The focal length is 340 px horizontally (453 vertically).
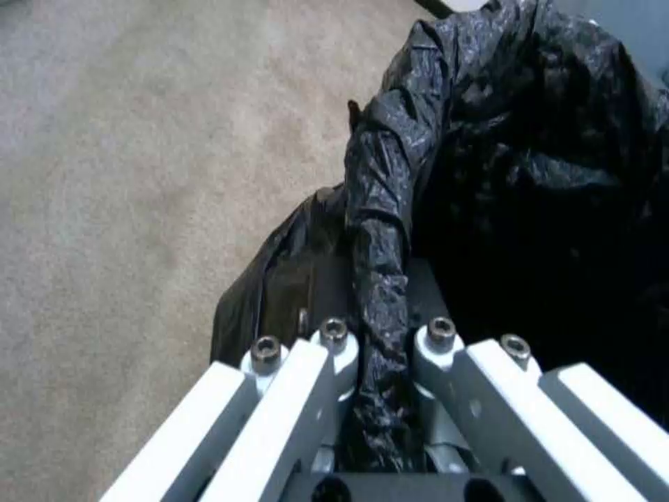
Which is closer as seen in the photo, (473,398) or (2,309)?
(473,398)

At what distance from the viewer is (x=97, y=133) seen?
46.5 centimetres

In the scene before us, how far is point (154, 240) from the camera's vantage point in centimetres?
43.8

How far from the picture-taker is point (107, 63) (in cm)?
52.7

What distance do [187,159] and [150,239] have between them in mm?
125

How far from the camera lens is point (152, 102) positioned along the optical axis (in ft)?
1.75

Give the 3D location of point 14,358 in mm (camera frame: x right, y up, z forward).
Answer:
(-308, -78, 322)

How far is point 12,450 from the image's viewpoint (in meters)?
0.30

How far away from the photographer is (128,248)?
16.44 inches

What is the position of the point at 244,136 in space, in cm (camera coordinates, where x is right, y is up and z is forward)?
(-15.9, 14.9, 59.7)

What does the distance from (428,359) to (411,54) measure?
0.314 ft

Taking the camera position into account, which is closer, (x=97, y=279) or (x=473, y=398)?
(x=473, y=398)

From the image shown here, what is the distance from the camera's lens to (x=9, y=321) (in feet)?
1.09

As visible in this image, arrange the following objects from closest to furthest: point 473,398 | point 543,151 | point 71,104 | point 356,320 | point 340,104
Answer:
point 473,398 < point 356,320 < point 543,151 < point 71,104 < point 340,104

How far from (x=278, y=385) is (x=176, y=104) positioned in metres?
0.58

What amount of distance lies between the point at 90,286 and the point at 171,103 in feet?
0.89

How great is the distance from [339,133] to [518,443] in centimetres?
70.3

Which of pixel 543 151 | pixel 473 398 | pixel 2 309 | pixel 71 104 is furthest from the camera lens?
pixel 71 104

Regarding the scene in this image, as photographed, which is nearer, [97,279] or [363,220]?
[363,220]

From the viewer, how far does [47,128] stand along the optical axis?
1.427ft

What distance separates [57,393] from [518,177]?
41.7cm

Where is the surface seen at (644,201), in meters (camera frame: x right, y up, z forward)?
(0.161, 0.018, 0.176)

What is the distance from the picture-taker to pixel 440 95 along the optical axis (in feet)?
0.45
